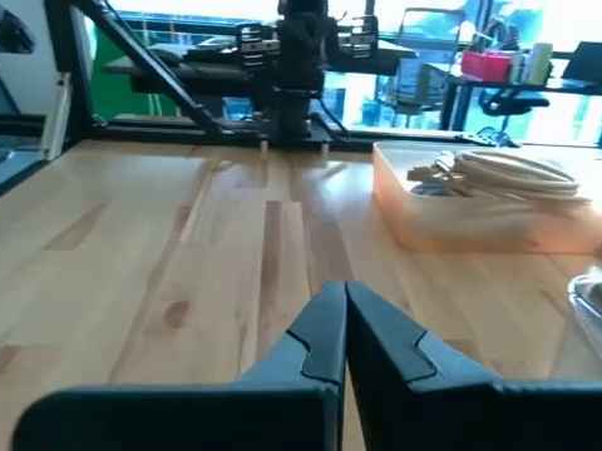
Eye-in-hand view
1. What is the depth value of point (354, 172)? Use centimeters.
~64.9 cm
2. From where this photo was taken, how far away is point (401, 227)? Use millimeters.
~457 mm
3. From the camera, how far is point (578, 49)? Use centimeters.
~257.4 cm
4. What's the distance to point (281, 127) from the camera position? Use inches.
~28.6 in
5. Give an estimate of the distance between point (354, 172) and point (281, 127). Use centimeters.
~16.9 cm
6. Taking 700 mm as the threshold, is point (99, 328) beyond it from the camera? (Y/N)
N
